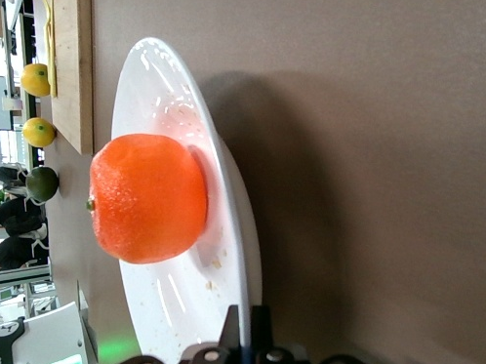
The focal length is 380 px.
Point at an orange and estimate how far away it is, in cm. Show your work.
Pixel: (148, 200)
Opposite edges: (147, 134), (147, 262)
Apparent size = 262 - 134 = 128 px
Actual size: about 6.7 cm
Depth = focal length * actual size / apparent size = 380 * 6.7 / 128 = 19.9 cm
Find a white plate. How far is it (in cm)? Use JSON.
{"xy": [181, 297], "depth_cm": 25.7}
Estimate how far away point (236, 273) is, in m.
0.131
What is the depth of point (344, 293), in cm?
14.8
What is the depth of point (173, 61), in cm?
18.1
